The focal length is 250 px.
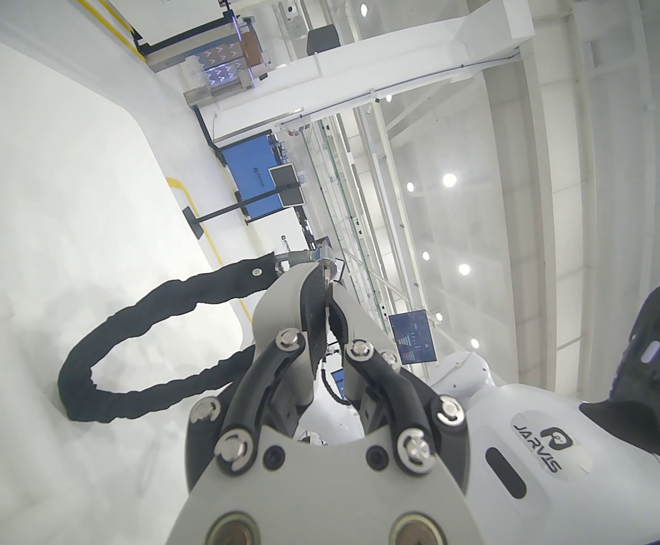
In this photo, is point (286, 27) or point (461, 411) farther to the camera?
point (286, 27)

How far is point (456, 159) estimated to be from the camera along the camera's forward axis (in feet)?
12.669

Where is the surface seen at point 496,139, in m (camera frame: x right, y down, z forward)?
(2.395, -2.015, 3.304)

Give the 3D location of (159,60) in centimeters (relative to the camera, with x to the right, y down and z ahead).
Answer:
(-183.9, -246.0, 250.3)

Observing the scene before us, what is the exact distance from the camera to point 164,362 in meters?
0.349

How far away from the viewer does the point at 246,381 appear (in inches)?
3.06

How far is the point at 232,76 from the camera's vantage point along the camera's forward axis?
3.084m

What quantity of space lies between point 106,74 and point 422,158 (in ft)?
14.591

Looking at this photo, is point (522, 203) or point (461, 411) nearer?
point (461, 411)

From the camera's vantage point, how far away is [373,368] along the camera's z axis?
82mm

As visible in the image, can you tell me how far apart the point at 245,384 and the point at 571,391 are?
18.990 ft

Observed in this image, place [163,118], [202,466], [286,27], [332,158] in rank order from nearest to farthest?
[202,466] < [163,118] < [286,27] < [332,158]

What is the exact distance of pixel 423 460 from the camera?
0.055 meters

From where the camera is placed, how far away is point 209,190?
3.201 meters

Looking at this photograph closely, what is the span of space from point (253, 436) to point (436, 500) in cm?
4.5

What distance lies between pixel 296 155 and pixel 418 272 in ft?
11.734

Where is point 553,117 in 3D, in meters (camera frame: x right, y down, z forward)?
(2.603, -1.900, 2.571)

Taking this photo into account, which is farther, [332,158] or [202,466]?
[332,158]

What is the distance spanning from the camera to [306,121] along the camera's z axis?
3.541m

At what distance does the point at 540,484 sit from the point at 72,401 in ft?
1.609

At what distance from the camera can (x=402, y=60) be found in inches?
118.16

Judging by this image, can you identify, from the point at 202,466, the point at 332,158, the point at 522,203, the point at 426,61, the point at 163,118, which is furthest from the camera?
the point at 332,158

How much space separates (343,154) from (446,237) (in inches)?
107.89
